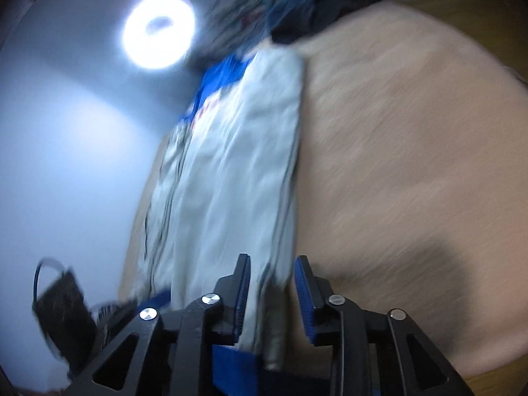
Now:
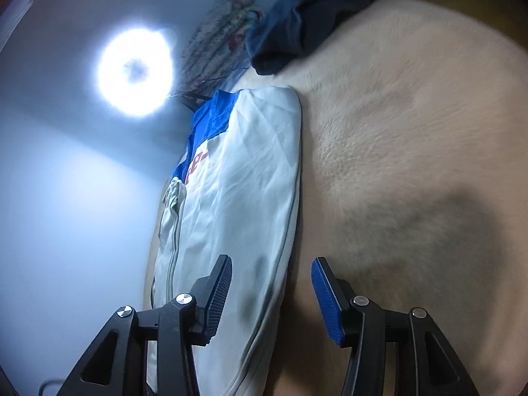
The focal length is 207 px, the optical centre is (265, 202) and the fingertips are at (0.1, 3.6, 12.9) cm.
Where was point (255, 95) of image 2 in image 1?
[268, 58]
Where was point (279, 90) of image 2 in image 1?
[289, 58]
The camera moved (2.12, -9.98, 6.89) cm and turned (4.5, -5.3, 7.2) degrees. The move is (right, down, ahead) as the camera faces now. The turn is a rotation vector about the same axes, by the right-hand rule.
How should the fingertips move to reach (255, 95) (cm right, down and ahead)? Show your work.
In image 1: (268, 58)
Lens distortion: too large to triangulate
Depth ≈ 26.8 cm
Right of the camera ≈ -1.5 cm
Down from the camera ≈ -15.3 cm
From the fingertips = (right, down, depth) - fingertips = (-1.5, -15.3, 26.8) - (0.1, 3.6, 12.9) = (-1.6, -18.9, 13.9) cm
Between the fingers? no
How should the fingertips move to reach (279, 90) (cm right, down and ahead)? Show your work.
In image 1: (289, 58)
Lens distortion: too large to triangulate
Depth ≈ 23.2 cm
Right of the camera ≈ 1.7 cm
Down from the camera ≈ -14.0 cm
From the fingertips = (right, down, depth) - fingertips = (1.7, -14.0, 23.2) - (0.1, 3.6, 12.9) = (1.6, -17.6, 10.3) cm
Between the fingers? no
